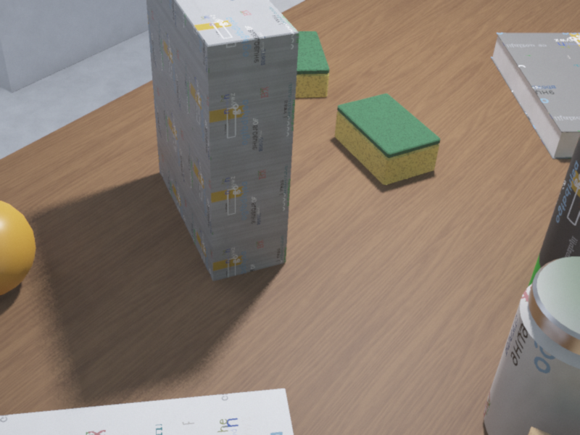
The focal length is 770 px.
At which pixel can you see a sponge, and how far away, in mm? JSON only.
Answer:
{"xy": [386, 138], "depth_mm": 733}

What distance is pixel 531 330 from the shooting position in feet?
1.473

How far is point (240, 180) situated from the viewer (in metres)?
0.573

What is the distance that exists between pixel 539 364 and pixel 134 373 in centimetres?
27.9

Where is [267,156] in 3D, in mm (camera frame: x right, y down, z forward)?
(-17, -45, 569)

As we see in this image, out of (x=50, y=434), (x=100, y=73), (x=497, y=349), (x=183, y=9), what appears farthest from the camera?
(x=100, y=73)

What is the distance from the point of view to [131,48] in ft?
8.557

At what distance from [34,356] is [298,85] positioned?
424 millimetres

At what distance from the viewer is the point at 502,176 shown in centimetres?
76.0

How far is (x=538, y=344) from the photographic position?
443 millimetres

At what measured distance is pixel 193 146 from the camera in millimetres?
587

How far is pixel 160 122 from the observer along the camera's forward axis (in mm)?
683

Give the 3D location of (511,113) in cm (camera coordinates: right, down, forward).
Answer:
(24.6, -11.6, 85.4)

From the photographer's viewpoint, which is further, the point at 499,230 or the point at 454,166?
the point at 454,166

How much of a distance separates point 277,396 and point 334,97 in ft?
1.393

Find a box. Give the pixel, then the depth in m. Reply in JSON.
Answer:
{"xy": [226, 125], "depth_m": 0.537}

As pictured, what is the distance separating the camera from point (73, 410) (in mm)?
514

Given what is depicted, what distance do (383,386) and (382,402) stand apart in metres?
0.014

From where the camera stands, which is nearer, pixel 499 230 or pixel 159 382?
pixel 159 382
